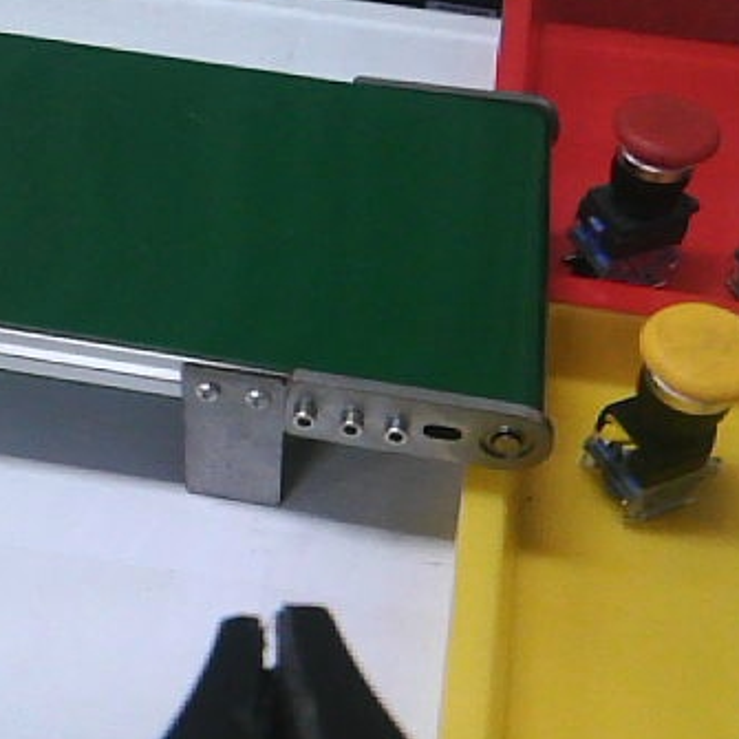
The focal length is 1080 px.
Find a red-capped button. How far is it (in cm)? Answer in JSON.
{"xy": [665, 129], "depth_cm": 39.5}
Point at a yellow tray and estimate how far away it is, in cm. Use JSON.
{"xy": [616, 645], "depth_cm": 35.1}
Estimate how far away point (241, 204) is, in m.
0.375
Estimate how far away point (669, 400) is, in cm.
33.2
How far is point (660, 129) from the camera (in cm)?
39.5
